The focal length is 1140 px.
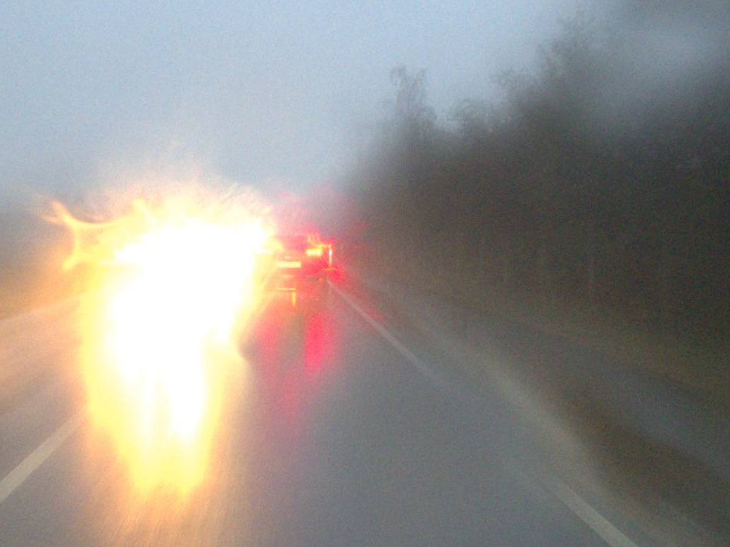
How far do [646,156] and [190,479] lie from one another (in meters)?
19.8

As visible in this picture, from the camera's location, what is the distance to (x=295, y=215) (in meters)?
24.6

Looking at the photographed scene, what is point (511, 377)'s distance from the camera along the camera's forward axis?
13261 millimetres

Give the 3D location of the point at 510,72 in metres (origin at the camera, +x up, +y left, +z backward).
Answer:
(7.52, -5.69, -44.67)

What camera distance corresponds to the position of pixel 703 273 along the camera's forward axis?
70.2 ft

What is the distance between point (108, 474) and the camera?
7.06 m

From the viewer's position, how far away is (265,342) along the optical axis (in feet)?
80.6

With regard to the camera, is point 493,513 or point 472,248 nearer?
point 493,513

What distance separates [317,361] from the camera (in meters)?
24.7

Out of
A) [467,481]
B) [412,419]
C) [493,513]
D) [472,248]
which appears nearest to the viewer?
[493,513]

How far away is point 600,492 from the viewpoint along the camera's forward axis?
23.2 ft

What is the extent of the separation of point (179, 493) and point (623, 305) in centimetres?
1906

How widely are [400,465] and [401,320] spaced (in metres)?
13.5

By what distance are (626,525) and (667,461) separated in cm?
201

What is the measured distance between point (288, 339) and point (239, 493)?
58.4ft

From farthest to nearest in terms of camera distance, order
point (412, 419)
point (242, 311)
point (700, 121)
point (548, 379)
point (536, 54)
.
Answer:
point (536, 54) → point (242, 311) → point (700, 121) → point (548, 379) → point (412, 419)

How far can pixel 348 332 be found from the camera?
24.8 meters

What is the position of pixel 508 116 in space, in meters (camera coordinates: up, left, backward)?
(4.79, -4.57, -36.46)

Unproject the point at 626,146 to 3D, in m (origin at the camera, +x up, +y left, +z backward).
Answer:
(2.93, -6.29, -27.72)

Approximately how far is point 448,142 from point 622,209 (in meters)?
23.5

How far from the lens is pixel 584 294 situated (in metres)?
29.4

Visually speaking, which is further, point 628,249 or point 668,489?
point 628,249
